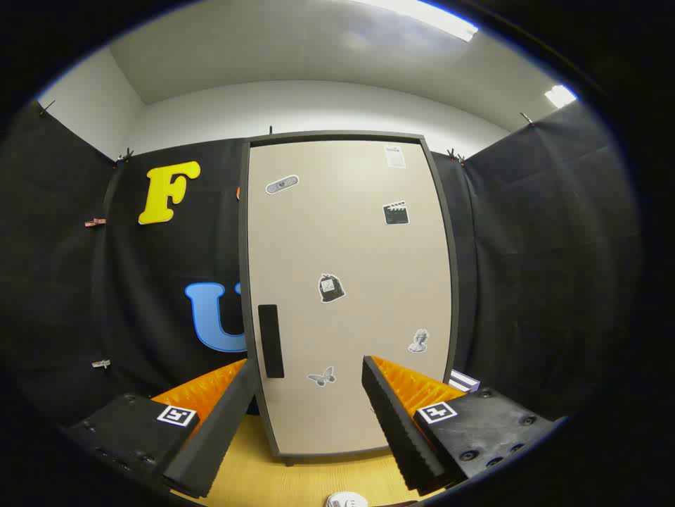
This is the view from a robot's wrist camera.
(1) Guess how far pixel <353, 300> is from the lens. (Unit: cm) Format: JSON
Solution: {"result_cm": 38.2}
(2) Guess how far pixel <241, 222> is from the lens. (Unit: cm) Format: JSON
Solution: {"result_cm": 38.4}
(3) Guess how far pixel <247, 265> is from the lens. (Unit: cm) Format: JSON
Solution: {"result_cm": 37.5}
